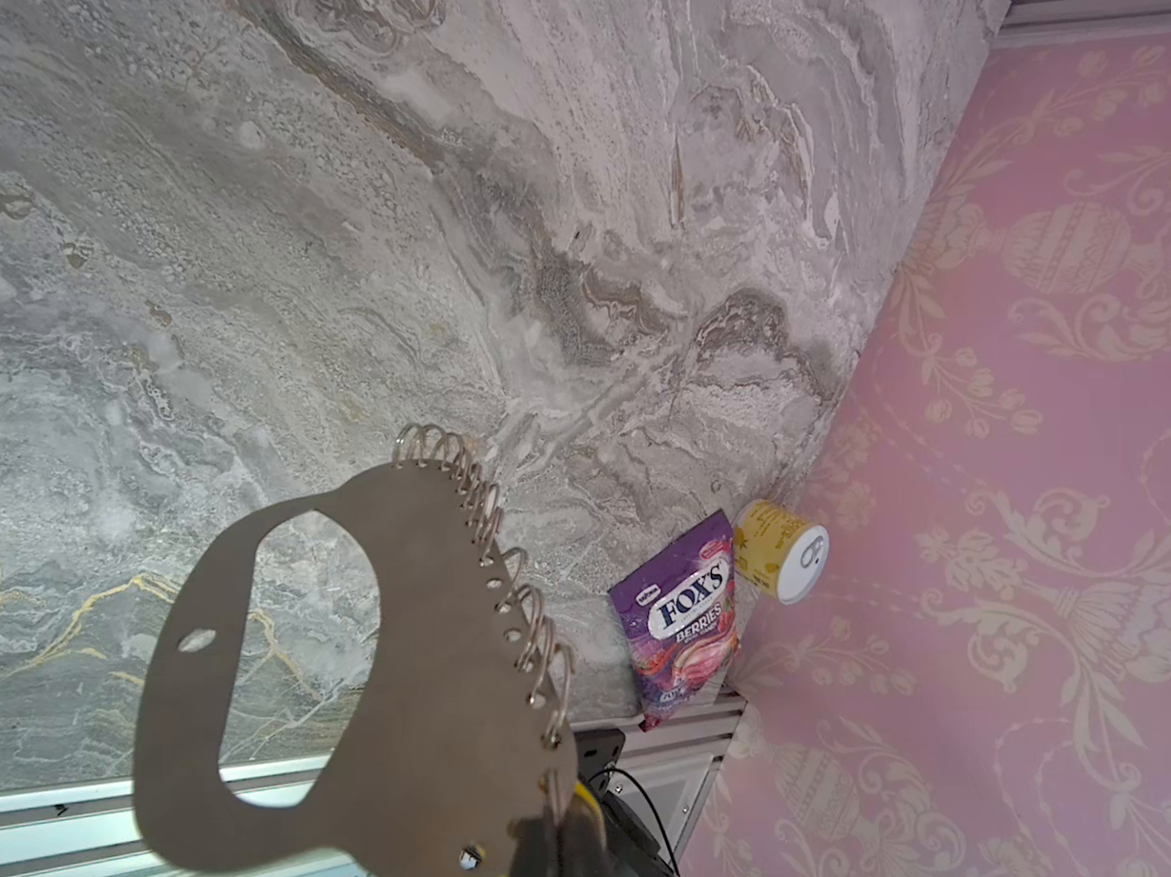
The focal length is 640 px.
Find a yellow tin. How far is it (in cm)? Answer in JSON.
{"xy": [777, 551], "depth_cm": 57.3}
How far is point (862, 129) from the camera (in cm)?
52.6
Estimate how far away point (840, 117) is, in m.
0.505
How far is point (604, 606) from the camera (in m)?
0.535
